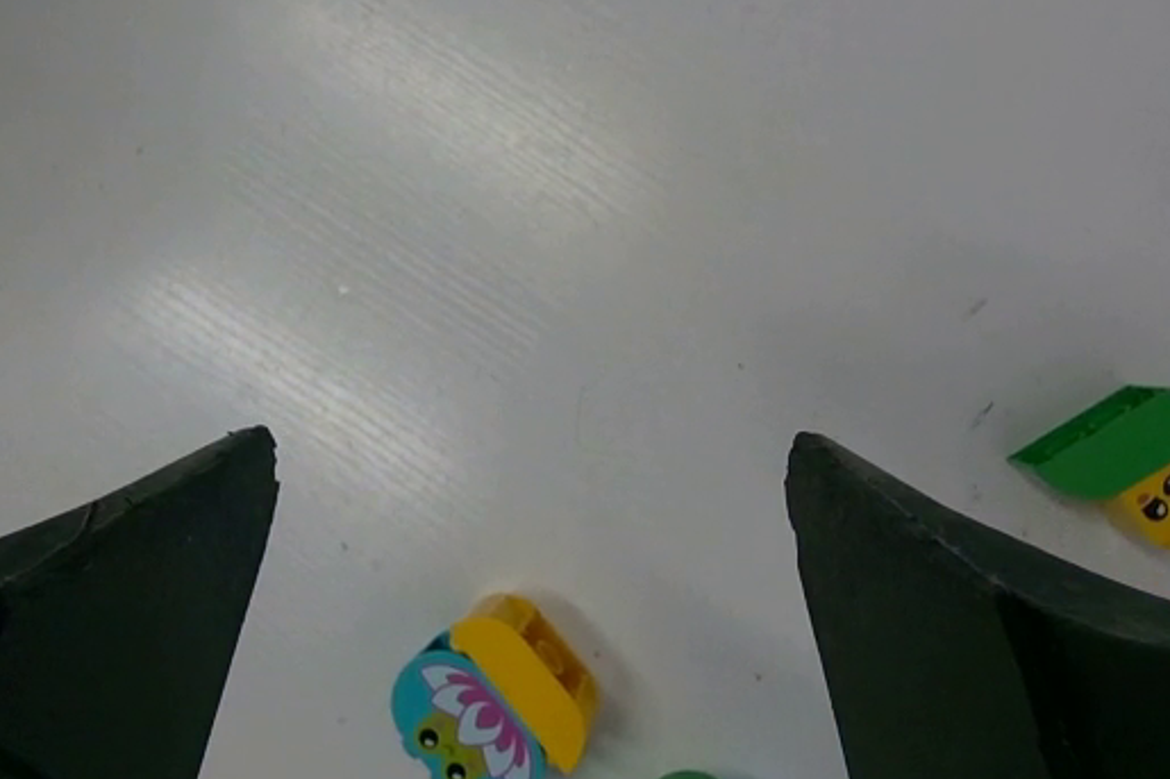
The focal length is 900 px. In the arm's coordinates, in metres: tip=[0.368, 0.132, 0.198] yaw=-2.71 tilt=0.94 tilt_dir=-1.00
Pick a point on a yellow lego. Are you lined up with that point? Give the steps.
Yellow lego: pixel (503, 634)
Going straight down, the gripper lands at: (643, 414)
Offset right in the image ≈ -0.045 m
Offset up in the image ≈ -0.075 m
Image right, in the arm's axes = (cos(yaw), sin(yaw)) = (cos(-2.71), sin(-2.71)) = (-0.908, -0.418)
Image up, in the arm's axes = (-sin(yaw), cos(yaw)) = (0.418, -0.908)
Move = offset right × image right + offset up × image up = -0.045 × (-0.908, -0.418) + (-0.075) × (0.418, -0.908) = (0.010, 0.087) m
Goal = tip + move = (0.368, 0.132) + (0.010, 0.087) = (0.378, 0.219) m
Distance to move = √(0.010² + 0.087²) = 0.088 m
Lined up (within 0.02 m)? 0.088 ≥ 0.02, so no
